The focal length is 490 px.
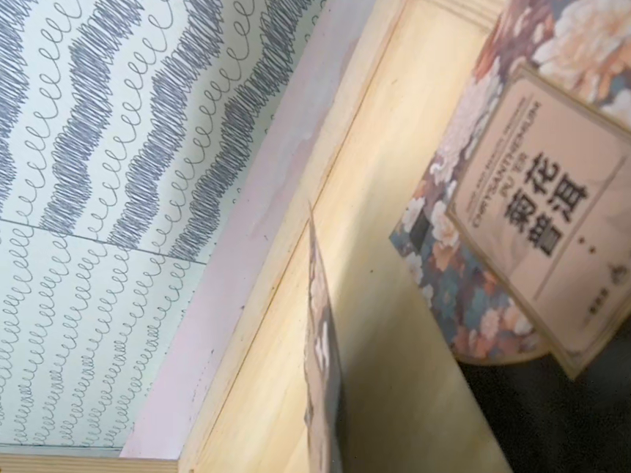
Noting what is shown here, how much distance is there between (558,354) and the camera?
8.7 cm

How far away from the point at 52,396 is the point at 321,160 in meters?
0.56

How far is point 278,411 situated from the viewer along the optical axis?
0.648ft

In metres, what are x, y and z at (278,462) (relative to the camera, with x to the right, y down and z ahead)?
(-0.014, 0.080, 0.188)

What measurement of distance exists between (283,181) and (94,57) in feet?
0.54

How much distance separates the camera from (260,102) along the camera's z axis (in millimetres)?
396

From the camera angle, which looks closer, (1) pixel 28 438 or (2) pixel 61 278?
(2) pixel 61 278

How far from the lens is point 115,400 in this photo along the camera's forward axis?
2.093 ft

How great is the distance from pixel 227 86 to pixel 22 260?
0.830ft

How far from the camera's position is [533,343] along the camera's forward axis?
0.300ft

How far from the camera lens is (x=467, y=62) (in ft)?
0.44

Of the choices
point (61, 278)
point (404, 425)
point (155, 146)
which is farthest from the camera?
point (61, 278)

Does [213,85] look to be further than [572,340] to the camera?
Yes

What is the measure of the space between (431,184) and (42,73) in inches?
12.99

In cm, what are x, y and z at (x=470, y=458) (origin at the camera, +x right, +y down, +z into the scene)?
(3.3, 4.4, 10.4)

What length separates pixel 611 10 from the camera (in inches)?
3.51

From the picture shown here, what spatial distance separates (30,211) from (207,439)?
277 millimetres

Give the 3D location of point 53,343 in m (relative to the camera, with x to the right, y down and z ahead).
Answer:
(-0.285, 0.109, 0.550)

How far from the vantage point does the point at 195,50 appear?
362 mm

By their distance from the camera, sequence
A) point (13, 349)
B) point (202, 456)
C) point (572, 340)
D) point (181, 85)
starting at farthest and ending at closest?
point (13, 349) → point (181, 85) → point (202, 456) → point (572, 340)

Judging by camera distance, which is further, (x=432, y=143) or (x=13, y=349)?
(x=13, y=349)

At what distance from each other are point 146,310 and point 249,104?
10.14 inches

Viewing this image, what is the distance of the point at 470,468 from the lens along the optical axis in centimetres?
10.3
